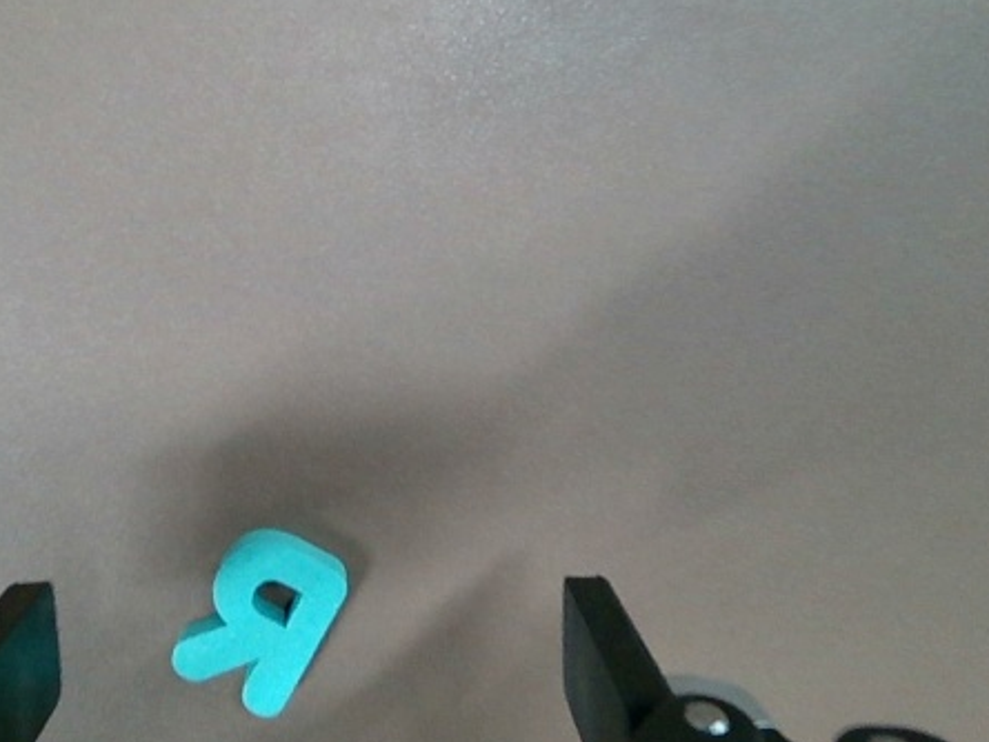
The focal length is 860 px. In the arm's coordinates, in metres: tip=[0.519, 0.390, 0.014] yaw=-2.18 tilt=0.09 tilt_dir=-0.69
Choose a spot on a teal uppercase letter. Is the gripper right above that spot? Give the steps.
Teal uppercase letter: pixel (258, 636)
Where the gripper would land: (315, 571)
Gap right in the image: about -0.012 m
Gap up in the image: about -0.013 m
Image right, in the arm's axes = (cos(yaw), sin(yaw)) = (cos(-2.18), sin(-2.18)) = (-0.572, -0.820)
Image up, in the arm's axes = (-sin(yaw), cos(yaw)) = (0.820, -0.572)
Move = gap right * image right + gap up * image up = -0.012 * (-0.572, -0.820) + (-0.013) * (0.820, -0.572) = (-0.004, 0.017) m
Goal = tip + move = (0.519, 0.390) + (-0.004, 0.017) = (0.515, 0.407) m
Length of the move = sqrt((-0.004)^2 + 0.017^2) = 0.017 m
Lined up (within 0.02 m)? 0.017 < 0.02, so yes
